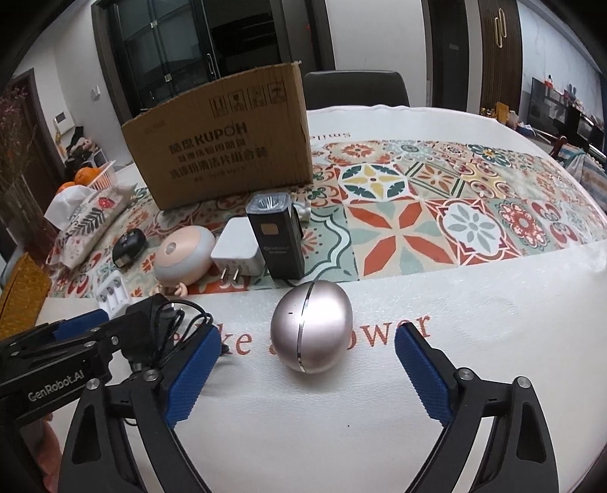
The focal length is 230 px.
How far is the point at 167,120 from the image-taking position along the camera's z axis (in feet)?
0.656

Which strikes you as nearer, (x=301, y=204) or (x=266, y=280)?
(x=266, y=280)

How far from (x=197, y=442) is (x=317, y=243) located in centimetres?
19.2

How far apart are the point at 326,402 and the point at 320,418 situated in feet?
0.035

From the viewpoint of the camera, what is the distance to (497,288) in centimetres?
15.0

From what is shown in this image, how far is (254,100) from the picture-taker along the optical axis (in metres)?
0.195

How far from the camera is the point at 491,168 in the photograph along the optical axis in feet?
0.898

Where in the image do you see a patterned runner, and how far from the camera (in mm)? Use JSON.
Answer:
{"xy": [436, 212], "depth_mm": 218}

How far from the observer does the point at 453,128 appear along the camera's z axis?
0.401 meters

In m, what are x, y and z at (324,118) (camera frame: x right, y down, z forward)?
(0.043, -0.346, 0.489)

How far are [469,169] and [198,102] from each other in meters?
0.373

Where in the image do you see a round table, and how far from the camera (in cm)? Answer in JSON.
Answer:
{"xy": [493, 288], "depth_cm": 15.1}

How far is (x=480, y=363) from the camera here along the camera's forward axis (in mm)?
118

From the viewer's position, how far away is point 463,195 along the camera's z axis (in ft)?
0.765

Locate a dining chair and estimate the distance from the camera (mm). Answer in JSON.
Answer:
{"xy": [357, 89], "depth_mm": 634}

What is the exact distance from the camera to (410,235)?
203 millimetres

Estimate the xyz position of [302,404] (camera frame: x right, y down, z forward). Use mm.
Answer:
(-3, 88, 125)

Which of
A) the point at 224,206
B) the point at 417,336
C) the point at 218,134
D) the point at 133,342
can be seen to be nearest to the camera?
the point at 417,336

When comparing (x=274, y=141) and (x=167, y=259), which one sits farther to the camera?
(x=274, y=141)

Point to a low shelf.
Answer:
(569, 114)

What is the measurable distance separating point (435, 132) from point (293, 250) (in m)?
0.440
